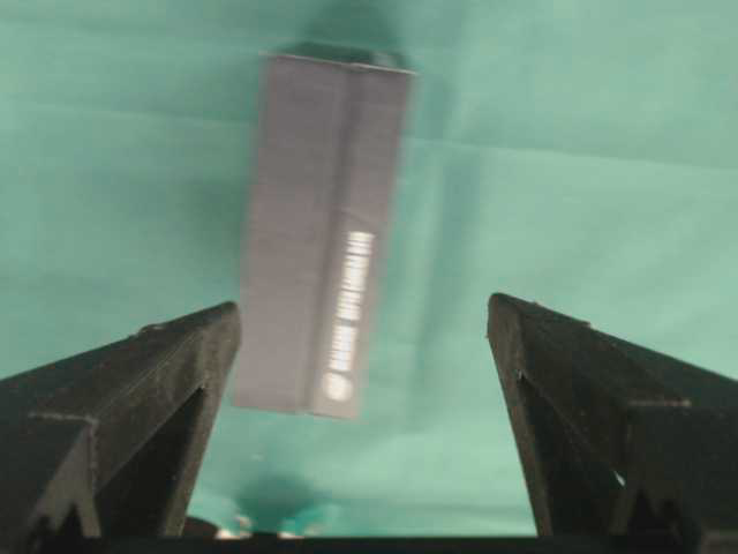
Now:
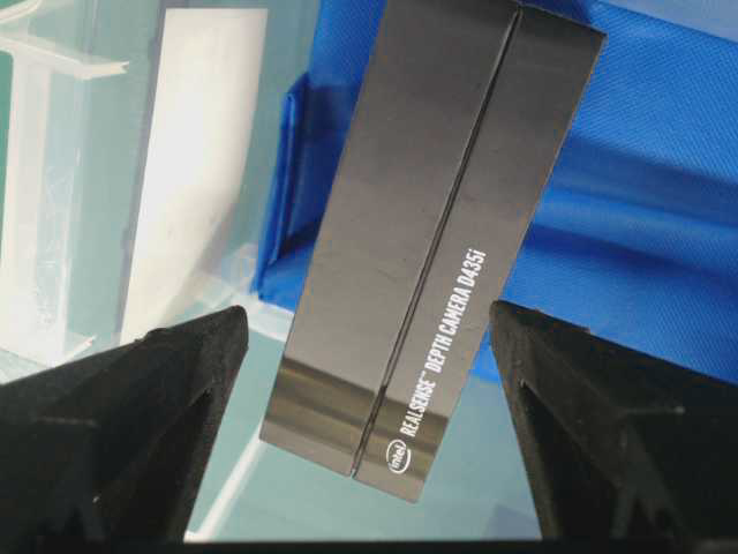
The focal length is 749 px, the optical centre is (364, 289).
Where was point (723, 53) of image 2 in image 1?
out of view
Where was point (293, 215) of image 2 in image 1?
out of view
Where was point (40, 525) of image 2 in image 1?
on the gripper
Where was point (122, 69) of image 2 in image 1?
out of view
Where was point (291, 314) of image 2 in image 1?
out of view
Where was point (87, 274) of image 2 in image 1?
out of view
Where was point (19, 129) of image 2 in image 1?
out of view
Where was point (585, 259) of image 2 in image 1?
out of view
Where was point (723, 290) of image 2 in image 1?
out of view
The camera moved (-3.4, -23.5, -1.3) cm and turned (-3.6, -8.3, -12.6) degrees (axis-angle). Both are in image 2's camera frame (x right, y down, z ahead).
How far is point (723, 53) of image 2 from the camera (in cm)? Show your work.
In image 1: out of view, so can't triangulate
Depth by eye ≈ 23.9 cm
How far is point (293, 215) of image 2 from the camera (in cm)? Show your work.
In image 1: out of view, so can't triangulate
Depth by eye ≈ 29.4 cm
